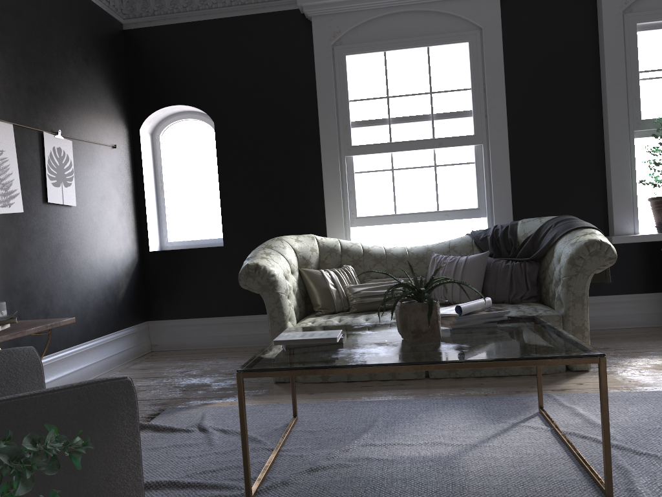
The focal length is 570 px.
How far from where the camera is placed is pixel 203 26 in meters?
6.03

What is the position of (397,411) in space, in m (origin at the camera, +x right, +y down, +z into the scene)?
(0.41, 0.92, 3.48)

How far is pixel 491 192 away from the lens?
18.6 feet

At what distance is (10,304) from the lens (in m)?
4.09

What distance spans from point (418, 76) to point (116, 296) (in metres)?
3.69

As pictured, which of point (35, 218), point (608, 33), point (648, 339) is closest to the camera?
point (35, 218)

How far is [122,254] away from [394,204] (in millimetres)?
2794

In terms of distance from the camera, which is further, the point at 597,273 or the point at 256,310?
the point at 256,310

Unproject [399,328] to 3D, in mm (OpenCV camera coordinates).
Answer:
(319, 320, 2679)

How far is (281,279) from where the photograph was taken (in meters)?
4.45

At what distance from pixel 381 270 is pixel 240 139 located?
84.0 inches

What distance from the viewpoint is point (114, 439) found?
126 centimetres

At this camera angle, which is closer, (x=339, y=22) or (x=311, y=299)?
(x=311, y=299)

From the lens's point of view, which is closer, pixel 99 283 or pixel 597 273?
pixel 597 273

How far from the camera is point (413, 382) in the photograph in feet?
13.6

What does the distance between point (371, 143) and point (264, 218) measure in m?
1.36

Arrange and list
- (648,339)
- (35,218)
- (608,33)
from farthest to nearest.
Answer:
(608,33)
(648,339)
(35,218)

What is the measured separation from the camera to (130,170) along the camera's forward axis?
608cm

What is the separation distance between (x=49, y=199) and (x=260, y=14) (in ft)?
9.51

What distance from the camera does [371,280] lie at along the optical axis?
16.9 feet

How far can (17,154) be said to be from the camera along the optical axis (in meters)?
4.28

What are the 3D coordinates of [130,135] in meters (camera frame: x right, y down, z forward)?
(-2.15, -1.33, 6.13)

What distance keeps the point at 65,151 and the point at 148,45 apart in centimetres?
186
